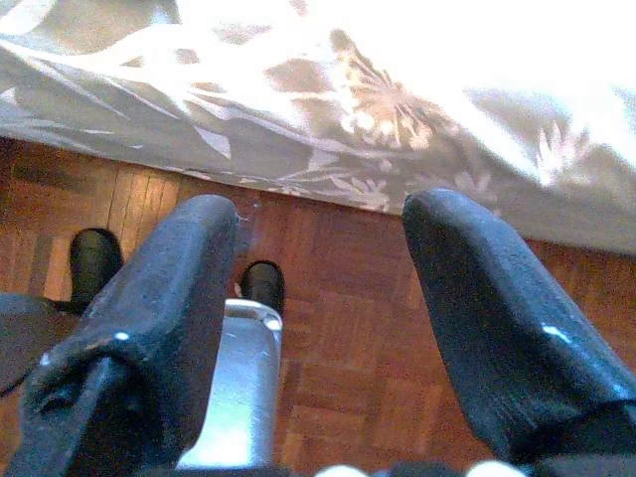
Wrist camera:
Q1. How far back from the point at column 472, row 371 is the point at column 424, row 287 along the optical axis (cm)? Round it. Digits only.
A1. 2

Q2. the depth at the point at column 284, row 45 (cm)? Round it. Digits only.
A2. 24

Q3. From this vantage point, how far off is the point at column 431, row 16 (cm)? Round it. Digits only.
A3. 23

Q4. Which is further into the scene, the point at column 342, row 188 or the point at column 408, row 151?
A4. point at column 342, row 188

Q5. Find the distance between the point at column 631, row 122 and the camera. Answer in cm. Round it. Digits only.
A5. 27

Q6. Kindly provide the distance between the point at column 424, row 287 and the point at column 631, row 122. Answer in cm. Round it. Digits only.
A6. 27

